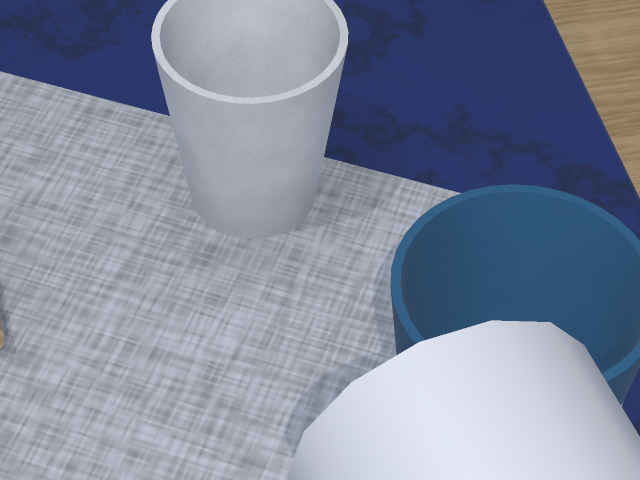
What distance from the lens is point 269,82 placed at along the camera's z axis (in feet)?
2.108

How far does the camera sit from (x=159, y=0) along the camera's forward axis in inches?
28.63

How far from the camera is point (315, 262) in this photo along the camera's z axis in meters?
0.630

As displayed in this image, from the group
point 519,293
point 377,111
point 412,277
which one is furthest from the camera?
point 377,111

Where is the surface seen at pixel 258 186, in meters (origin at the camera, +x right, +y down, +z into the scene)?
(-0.023, -0.020, 0.608)

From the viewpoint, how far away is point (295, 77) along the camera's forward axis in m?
0.635

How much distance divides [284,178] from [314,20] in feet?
0.197

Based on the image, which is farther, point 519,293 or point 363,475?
point 519,293

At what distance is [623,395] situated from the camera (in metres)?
0.482

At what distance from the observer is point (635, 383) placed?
0.597m

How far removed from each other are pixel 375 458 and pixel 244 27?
40.5 cm

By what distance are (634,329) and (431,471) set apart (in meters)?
0.271

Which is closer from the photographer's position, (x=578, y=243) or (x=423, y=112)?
(x=578, y=243)

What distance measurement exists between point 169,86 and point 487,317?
0.141m

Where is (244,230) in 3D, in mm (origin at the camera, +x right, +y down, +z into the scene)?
(-29, -4, 633)

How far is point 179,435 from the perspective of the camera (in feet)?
1.897

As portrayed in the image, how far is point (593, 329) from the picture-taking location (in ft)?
1.712

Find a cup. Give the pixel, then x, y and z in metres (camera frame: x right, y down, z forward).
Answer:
(256, 138), at (-0.023, -0.036, 0.583)
